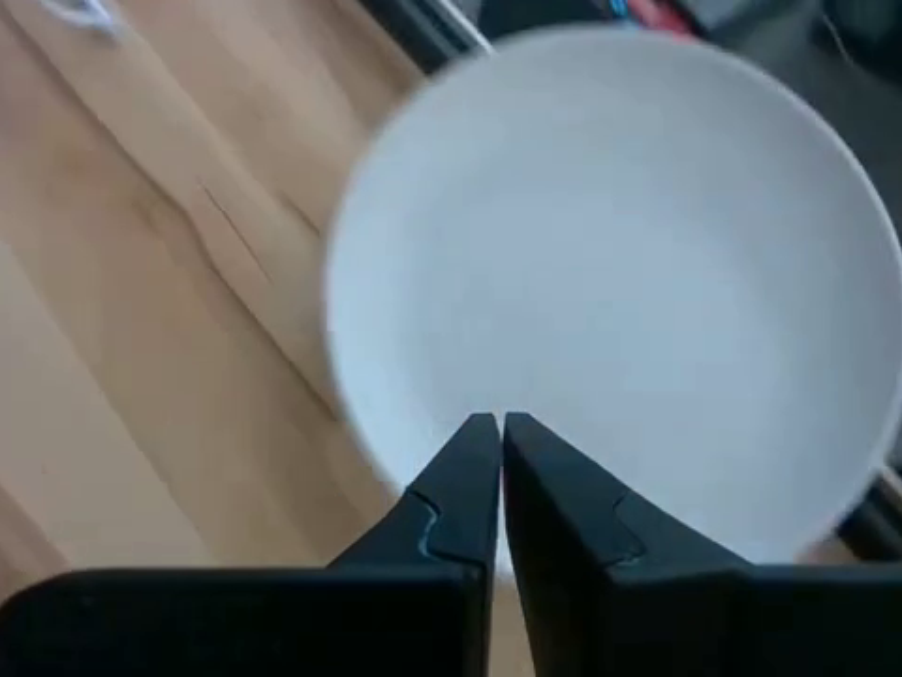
From the wrist camera, does the white dish at [651, 245] show up left or right of the gripper?

Right

Give the along-axis distance from the fingertip plane to the white dish at [651, 245]. (in millimetres)

136 mm

Using the camera on my hand, how far up or down is the white dish at [651, 245] from where I point? (in millimetres)

5 mm up

